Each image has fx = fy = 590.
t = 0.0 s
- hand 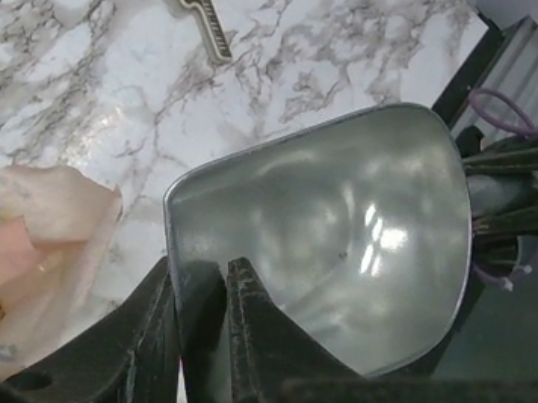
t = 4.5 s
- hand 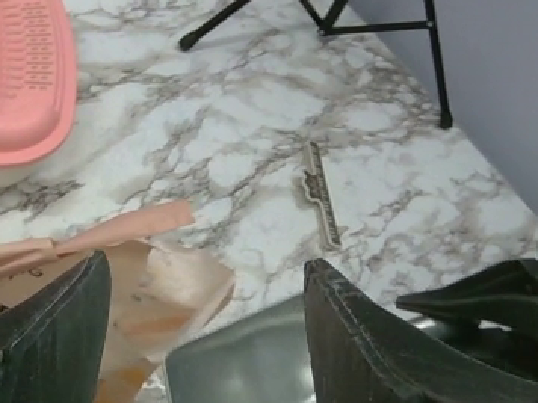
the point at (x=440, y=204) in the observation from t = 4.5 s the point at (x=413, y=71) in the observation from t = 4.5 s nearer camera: The point at (x=440, y=204) in the observation from t = 4.5 s
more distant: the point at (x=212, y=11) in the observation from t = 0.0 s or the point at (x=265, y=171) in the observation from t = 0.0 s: The point at (x=212, y=11) in the observation from t = 0.0 s
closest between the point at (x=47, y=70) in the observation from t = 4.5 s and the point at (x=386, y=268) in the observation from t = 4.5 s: The point at (x=47, y=70) in the observation from t = 4.5 s
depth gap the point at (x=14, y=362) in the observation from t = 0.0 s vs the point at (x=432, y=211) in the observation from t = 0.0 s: 4 centimetres
